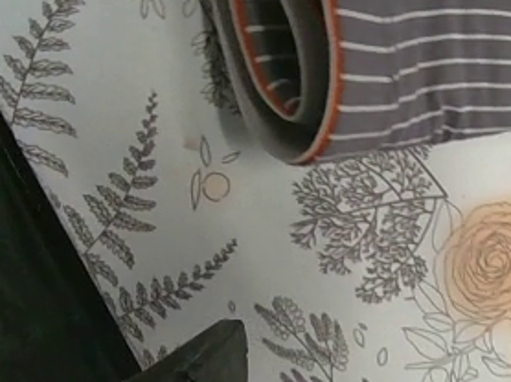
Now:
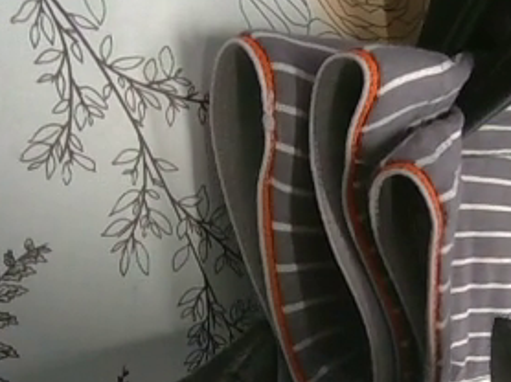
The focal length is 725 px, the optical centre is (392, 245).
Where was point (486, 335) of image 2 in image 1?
[486, 85]
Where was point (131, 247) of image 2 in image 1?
out of view
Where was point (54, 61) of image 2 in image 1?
out of view
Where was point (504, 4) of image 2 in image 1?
out of view
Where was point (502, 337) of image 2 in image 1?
on the gripper
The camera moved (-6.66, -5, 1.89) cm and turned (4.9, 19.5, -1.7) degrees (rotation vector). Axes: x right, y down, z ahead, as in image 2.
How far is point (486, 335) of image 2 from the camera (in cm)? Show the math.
In image 1: (486, 85)
Lens distortion: small
Corrected for the turn = (486, 85) rotated by (-4.9, -19.5, 1.7) degrees = (241, 147)
Disparity in x = 241 - 486 = -245 px
Pixels from centre = 241 - 392 = -151 px
Depth = (focal length × move right - pixels from centre × move ahead) / disparity = (725 × (-6.66) - (-151) × 1.89) / (-245) = (-4828.5 - (-285.39)) / (-245) = -4543.11 / (-245) = 18.5 cm
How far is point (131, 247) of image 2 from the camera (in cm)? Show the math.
In image 1: out of view, so can't triangulate
Depth by eye ≈ 13.2 cm
